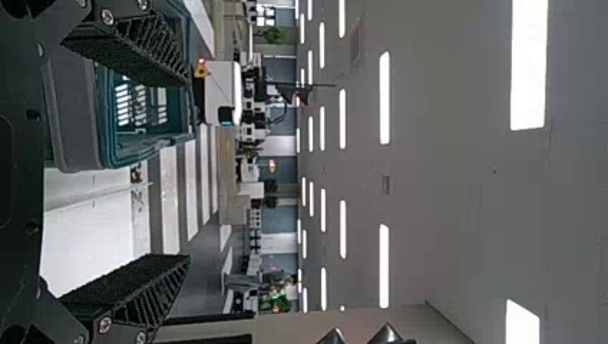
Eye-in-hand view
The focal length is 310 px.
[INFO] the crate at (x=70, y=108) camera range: 0.23 metres
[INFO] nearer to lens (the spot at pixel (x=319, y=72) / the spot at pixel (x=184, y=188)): the spot at pixel (x=184, y=188)
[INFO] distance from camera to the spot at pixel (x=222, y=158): 6.82 metres
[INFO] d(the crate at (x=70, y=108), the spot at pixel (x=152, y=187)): 2.83 metres
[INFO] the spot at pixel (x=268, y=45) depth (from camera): 11.44 metres
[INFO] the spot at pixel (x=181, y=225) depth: 3.69 metres
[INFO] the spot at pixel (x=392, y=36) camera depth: 4.13 metres
